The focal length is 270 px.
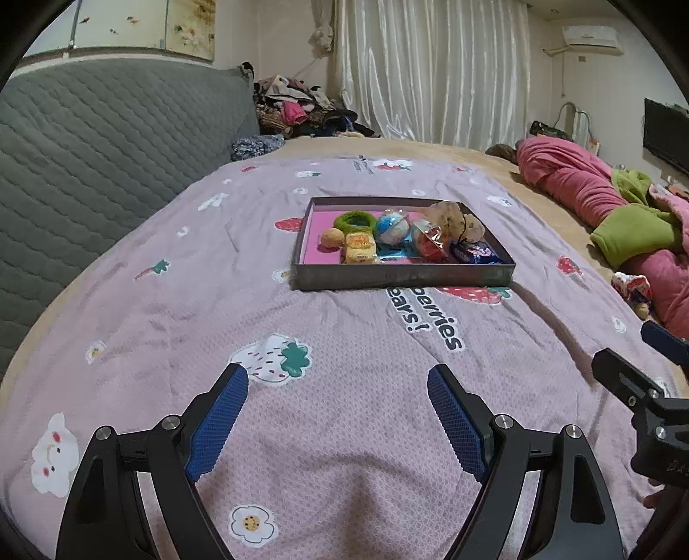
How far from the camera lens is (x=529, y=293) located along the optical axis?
29.5 centimetres

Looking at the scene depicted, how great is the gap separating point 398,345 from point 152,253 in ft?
1.386

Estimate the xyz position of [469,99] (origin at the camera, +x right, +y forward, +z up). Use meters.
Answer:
(1.335, 1.963, 2.028)

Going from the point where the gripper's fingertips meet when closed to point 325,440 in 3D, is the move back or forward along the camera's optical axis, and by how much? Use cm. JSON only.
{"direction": "forward", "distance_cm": 4.4}

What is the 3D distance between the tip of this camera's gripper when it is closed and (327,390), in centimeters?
9.2

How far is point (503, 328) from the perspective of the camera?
0.253 m

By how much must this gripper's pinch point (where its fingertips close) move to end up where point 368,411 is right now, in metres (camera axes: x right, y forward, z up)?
(0.022, 0.064, -0.057)

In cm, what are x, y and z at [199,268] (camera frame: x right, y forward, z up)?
(-20.7, 35.0, 4.0)

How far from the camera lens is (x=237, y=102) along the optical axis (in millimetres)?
1109

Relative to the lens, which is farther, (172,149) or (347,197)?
(172,149)

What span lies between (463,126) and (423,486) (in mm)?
3038

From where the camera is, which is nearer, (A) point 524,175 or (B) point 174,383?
(B) point 174,383

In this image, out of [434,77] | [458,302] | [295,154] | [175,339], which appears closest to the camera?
[175,339]

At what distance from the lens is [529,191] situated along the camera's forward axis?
742 mm

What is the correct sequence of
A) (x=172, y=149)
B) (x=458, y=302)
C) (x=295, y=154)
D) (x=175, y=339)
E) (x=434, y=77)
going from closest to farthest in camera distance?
(x=175, y=339)
(x=458, y=302)
(x=172, y=149)
(x=295, y=154)
(x=434, y=77)

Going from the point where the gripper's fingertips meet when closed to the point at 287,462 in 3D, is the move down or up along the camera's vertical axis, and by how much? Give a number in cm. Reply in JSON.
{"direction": "down", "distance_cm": 8.2}

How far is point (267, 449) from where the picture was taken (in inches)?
6.51

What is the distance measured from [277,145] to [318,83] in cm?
148.3

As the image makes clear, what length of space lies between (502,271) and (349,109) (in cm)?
244.9

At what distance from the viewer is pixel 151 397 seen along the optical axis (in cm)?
18.8

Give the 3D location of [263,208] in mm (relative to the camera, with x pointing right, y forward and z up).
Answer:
(-159, 512, 178)

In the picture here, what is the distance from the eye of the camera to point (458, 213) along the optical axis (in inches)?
13.36

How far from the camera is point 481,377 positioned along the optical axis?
0.208m

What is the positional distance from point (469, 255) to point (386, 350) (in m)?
0.197

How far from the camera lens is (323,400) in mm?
203

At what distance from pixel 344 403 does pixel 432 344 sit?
0.105 metres

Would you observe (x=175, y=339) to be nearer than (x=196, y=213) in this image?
Yes
